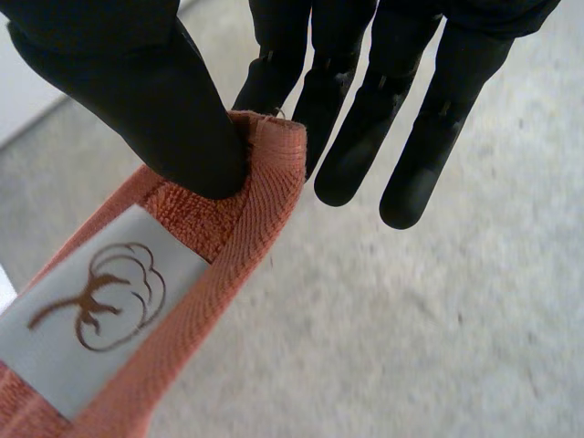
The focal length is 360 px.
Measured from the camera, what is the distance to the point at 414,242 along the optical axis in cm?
64.0

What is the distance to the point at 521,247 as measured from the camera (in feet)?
1.987

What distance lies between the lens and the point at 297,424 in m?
0.580

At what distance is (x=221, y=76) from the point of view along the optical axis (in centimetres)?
81.2

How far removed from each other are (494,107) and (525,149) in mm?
101

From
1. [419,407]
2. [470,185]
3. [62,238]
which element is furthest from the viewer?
[62,238]

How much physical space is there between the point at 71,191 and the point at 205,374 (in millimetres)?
498

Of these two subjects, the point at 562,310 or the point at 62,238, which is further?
the point at 62,238

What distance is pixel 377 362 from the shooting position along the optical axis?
1.938ft

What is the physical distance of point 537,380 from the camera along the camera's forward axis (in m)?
0.546

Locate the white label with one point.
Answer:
[96, 306]

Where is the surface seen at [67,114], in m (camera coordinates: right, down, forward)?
(-0.533, -0.244, 0.857)

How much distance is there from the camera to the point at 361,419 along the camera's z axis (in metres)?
0.569

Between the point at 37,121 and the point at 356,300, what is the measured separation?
849mm

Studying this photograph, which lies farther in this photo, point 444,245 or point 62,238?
point 62,238

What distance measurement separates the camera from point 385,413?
0.567 m

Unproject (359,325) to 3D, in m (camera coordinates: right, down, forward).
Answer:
(0.120, 0.187, 0.613)

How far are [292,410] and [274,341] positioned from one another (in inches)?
4.40
